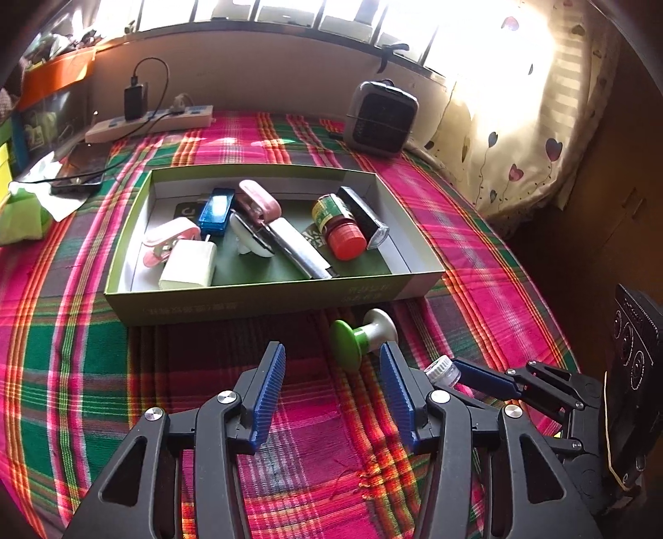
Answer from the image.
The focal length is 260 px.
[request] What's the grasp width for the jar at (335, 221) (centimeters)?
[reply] about 2.9 cm
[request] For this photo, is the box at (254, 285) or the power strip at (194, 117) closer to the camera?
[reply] the box
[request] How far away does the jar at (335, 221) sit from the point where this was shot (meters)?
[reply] about 0.202 m
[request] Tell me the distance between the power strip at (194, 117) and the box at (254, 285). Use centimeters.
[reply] about 38.6 cm
